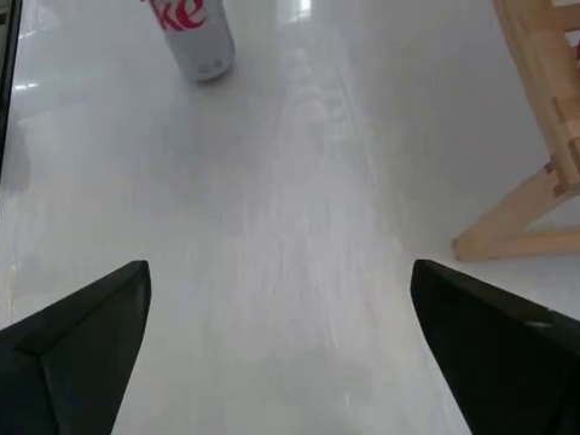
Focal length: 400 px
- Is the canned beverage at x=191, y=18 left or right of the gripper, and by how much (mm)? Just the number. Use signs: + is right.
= -59
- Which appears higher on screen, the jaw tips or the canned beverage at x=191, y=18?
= the canned beverage at x=191, y=18
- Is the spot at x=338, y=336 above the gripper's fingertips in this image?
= no
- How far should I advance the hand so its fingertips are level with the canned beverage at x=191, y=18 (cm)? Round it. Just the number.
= 29
